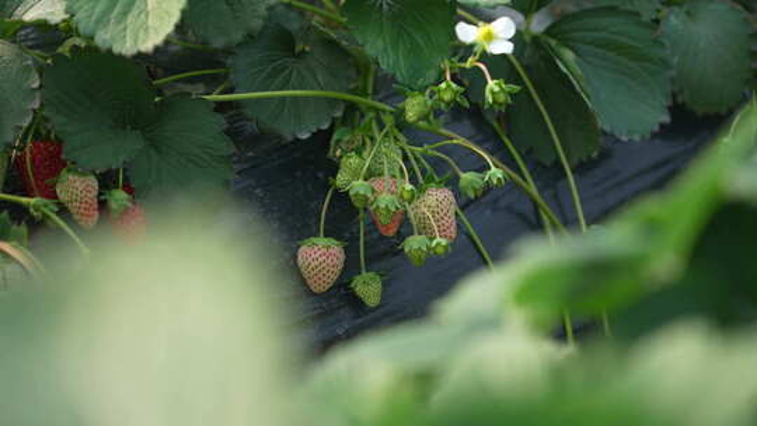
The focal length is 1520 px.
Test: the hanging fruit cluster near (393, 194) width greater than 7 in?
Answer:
No.
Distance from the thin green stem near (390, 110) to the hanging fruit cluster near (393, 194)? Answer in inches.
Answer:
Approx. 2.0 in.
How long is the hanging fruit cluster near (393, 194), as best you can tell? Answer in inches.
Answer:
Approx. 4.7 in.
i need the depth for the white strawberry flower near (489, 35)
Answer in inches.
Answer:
Approx. 30.0 in.
